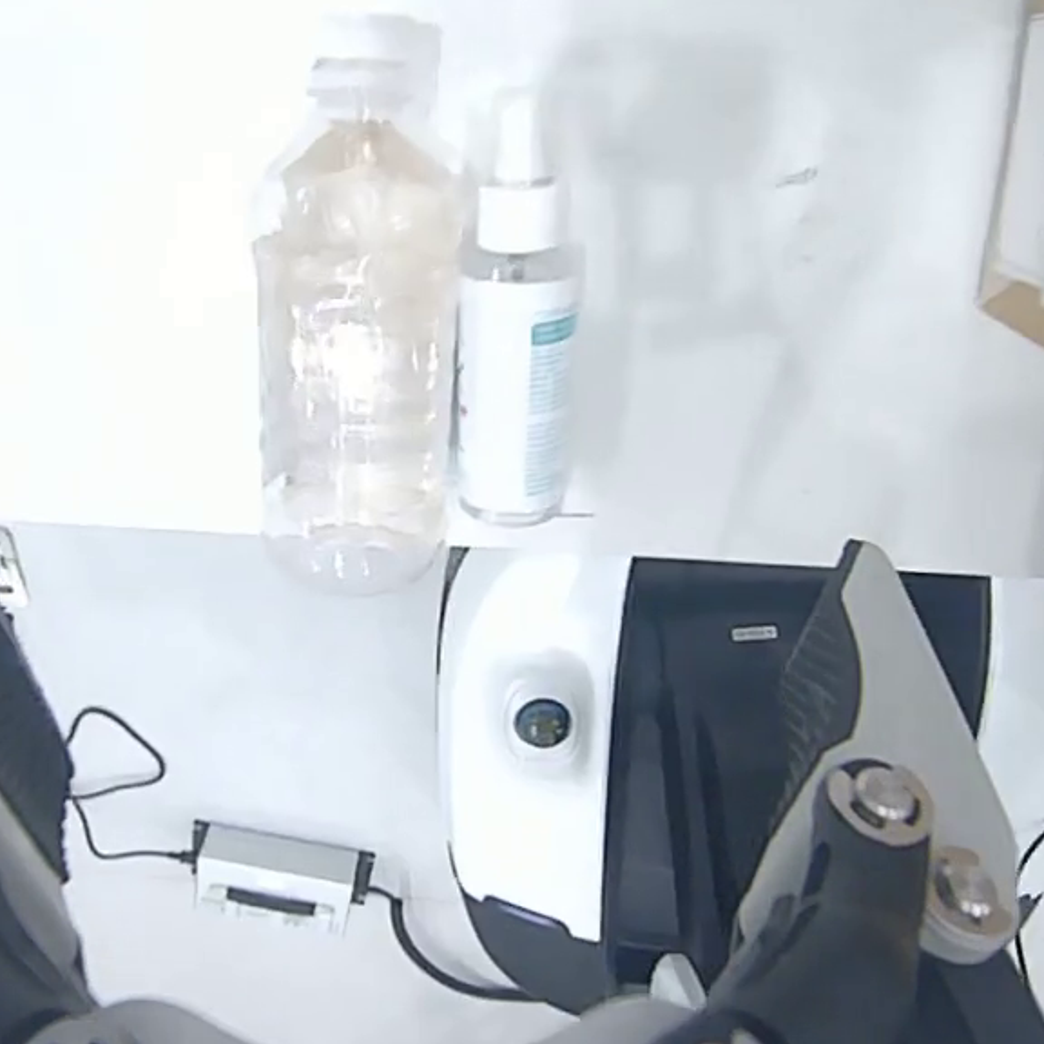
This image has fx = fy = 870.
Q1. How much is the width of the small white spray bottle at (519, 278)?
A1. 37 mm

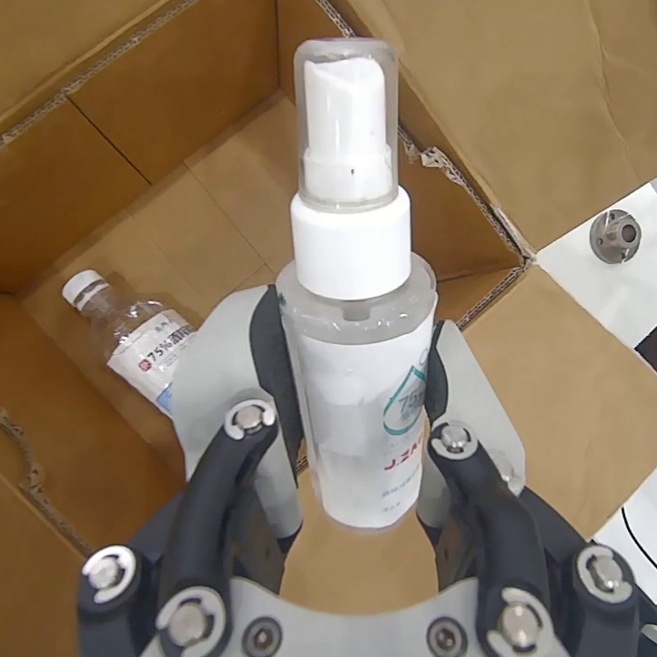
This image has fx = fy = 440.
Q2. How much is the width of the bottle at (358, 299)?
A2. 39 mm

